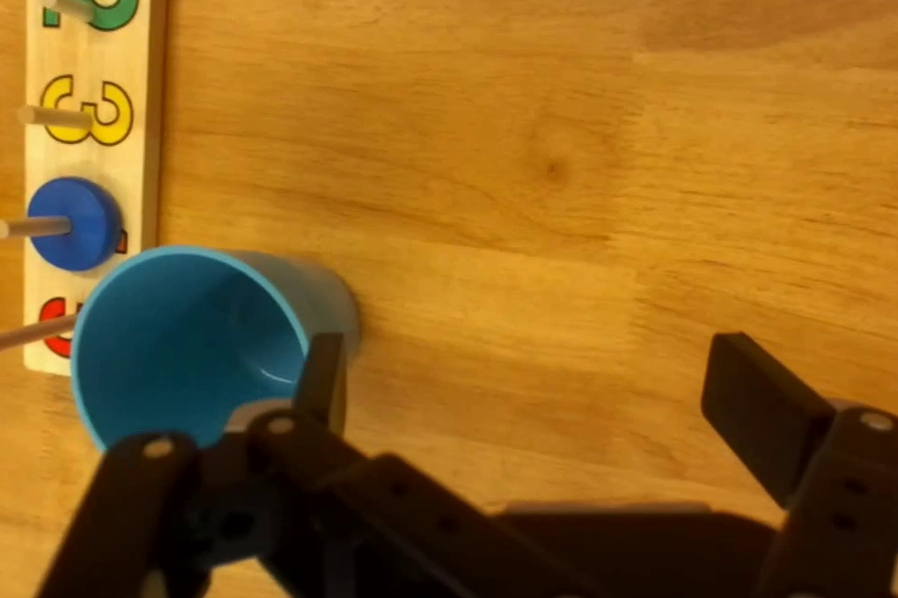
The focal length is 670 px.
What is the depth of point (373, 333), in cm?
27.0
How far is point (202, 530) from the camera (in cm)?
11.0
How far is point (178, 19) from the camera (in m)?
0.268
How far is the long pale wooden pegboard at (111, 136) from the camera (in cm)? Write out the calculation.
True size ≈ 5.6 cm
Edges: (27, 136), (160, 137)
Size in the image = √((160 − 27)² + (137 − 136)²) = 133 px
Distance from the camera = focal length × true size ÷ size in the image = 670 × 5.6 ÷ 133 = 28.2 cm
